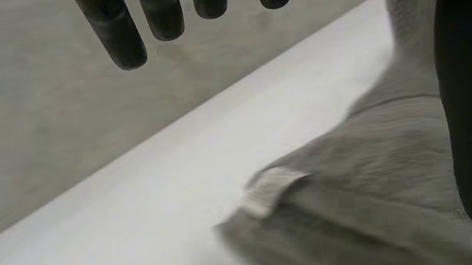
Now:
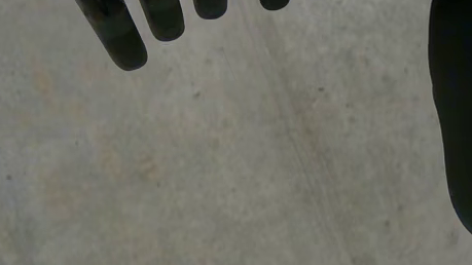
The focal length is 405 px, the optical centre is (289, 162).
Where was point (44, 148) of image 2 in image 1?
out of view
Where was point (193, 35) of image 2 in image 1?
out of view
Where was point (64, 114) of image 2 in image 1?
out of view
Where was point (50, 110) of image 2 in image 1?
out of view
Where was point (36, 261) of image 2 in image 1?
out of view
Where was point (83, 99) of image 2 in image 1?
out of view
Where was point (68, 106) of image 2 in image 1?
out of view
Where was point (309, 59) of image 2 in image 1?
out of view
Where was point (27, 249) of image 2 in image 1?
out of view
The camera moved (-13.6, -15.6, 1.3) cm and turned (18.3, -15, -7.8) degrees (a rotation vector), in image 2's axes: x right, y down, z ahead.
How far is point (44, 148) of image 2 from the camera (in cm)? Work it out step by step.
In image 1: out of view, so can't triangulate
Depth ≈ 62.6 cm
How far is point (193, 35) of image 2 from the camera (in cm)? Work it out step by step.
In image 1: out of view, so can't triangulate
Depth ≈ 68.3 cm
